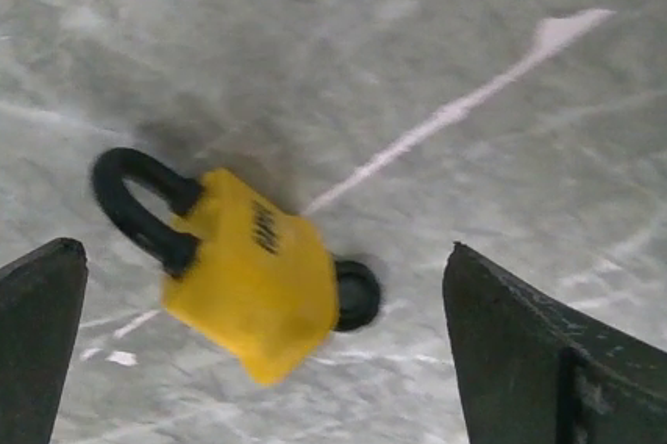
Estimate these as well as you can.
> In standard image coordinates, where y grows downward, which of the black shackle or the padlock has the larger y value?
The padlock
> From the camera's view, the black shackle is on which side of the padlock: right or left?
Left
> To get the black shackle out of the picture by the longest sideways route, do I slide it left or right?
Right
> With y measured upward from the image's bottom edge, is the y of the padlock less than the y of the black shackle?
Yes
